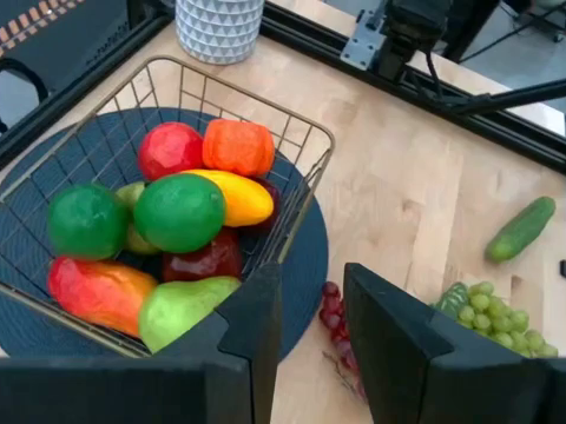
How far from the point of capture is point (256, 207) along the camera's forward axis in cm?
35.5

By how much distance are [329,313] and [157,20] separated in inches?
20.57

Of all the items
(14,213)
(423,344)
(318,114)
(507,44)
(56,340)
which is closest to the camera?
(423,344)

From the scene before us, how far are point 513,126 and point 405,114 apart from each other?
20.1 cm

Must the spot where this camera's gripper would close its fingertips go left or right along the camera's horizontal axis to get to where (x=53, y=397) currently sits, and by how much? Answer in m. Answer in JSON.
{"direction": "left", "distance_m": 0.030}

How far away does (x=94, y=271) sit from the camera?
1.111 feet

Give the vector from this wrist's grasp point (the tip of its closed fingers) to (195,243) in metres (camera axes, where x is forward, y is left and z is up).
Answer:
(0.199, 0.080, -0.005)

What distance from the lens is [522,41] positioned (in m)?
2.649

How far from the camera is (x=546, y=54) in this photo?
2.620 metres

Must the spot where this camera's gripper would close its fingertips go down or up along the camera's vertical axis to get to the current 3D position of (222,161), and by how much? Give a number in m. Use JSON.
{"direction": "up", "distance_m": 0.070}

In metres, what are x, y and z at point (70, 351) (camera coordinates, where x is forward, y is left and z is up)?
(0.352, 0.200, -0.131)

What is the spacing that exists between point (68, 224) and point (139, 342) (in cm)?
12.7

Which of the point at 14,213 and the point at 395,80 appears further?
the point at 395,80

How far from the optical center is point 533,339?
0.425 metres

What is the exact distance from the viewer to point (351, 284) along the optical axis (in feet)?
0.312

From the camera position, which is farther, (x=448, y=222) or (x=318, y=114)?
(x=318, y=114)

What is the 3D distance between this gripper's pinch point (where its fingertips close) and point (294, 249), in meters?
0.353

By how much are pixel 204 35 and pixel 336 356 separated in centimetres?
47.6

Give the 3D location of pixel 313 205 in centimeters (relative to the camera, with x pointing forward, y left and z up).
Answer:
(50.2, -3.9, 0.8)

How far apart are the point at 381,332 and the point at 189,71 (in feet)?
1.925

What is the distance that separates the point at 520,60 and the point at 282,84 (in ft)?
8.458

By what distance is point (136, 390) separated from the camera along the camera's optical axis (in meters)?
0.035

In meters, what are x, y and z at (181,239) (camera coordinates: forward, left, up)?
(0.302, 0.081, -0.022)

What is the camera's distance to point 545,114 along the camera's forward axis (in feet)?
2.405

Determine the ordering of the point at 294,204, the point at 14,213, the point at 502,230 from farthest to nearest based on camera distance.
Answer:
1. the point at 502,230
2. the point at 294,204
3. the point at 14,213

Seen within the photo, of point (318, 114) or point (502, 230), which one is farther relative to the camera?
point (318, 114)

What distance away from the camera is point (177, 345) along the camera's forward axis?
0.204 feet
